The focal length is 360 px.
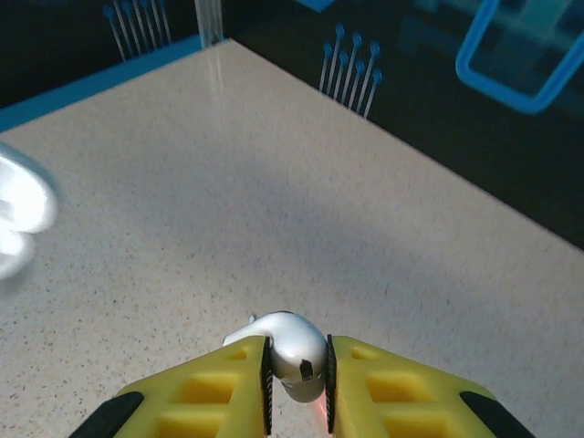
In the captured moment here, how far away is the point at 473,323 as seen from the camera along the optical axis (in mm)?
438

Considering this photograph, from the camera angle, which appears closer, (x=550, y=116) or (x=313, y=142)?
(x=550, y=116)

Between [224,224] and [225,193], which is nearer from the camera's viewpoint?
[224,224]

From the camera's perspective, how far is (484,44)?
0.463m

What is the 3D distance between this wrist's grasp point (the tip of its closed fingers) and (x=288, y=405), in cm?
31.7

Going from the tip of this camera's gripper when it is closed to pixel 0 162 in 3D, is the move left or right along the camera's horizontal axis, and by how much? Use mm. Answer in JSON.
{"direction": "left", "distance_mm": 91}

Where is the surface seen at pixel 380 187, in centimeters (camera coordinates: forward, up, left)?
(56.3, 5.5, -13.8)

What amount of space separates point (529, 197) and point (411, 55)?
10.96 inches

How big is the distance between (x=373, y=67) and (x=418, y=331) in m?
0.424

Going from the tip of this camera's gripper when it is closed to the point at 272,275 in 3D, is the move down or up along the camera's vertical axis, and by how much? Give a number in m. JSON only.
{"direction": "down", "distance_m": 0.032}

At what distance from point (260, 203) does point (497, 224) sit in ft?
1.177

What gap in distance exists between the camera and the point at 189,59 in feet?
2.423

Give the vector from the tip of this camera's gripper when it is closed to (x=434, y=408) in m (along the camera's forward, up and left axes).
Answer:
(-0.036, 0.005, -0.022)

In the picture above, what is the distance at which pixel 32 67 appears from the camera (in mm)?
617

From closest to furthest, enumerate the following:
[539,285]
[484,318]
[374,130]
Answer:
[484,318], [539,285], [374,130]

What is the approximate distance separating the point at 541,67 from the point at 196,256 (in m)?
0.492

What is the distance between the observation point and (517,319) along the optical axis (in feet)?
1.464

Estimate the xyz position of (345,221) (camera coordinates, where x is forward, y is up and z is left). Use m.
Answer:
(0.518, 0.002, -0.075)

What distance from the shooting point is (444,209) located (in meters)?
0.546

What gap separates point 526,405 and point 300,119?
0.527 metres

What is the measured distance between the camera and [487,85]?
487 millimetres

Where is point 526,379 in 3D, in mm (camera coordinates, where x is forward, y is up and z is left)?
(403, -179, -266)

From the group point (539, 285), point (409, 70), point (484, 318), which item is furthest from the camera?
point (409, 70)

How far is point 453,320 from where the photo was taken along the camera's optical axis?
0.439 metres

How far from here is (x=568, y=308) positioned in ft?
1.510

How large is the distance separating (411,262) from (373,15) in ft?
1.246

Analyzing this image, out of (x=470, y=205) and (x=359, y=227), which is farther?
(x=470, y=205)
